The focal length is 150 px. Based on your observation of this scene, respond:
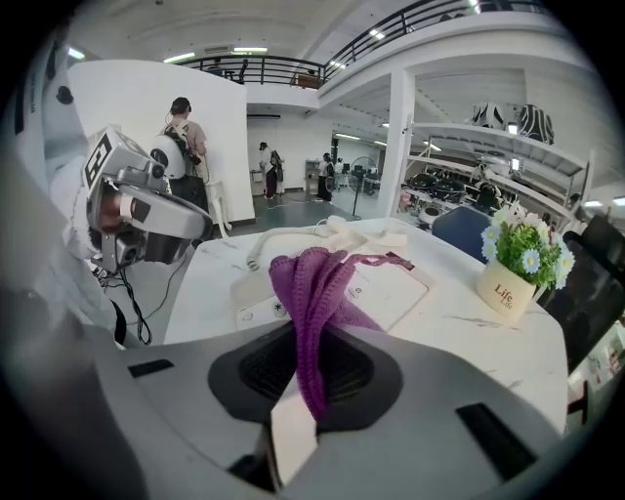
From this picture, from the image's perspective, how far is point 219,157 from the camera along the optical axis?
167.9 centimetres

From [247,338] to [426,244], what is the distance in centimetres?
48.4

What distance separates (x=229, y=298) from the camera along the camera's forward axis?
19.2 cm

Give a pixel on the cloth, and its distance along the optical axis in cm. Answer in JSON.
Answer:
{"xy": [311, 285], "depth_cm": 9.1}

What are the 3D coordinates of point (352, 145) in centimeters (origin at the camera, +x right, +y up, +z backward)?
(162.1, 392.8, -494.4)

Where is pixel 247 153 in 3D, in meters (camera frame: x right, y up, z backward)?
(-0.904, 1.351, -1.827)

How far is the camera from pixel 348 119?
12.966ft

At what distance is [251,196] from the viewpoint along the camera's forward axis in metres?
2.160

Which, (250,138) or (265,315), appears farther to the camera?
(250,138)

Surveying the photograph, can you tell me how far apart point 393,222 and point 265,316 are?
547 millimetres

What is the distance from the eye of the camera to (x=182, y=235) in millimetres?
113

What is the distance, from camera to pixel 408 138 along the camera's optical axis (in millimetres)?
1423

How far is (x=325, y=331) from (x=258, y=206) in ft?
11.875

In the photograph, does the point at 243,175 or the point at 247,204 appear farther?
the point at 247,204

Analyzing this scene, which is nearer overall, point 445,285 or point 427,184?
point 445,285

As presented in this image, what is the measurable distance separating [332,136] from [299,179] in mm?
2032

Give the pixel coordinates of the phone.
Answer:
(381, 288)

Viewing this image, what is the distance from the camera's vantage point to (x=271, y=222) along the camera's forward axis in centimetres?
254.9

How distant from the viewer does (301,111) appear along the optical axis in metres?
3.535
